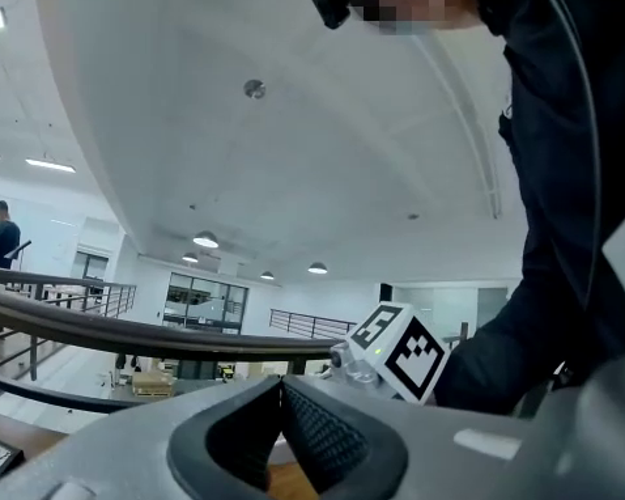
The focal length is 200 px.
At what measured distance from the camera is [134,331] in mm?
350

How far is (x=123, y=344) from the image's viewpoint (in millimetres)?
322

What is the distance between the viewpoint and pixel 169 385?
4.496m

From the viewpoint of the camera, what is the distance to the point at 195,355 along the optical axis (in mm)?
446

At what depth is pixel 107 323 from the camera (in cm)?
31.1

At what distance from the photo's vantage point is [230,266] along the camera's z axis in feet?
21.317

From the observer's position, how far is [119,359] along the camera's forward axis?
4237 millimetres

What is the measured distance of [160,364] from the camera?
535.1 cm

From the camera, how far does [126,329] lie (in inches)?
13.36
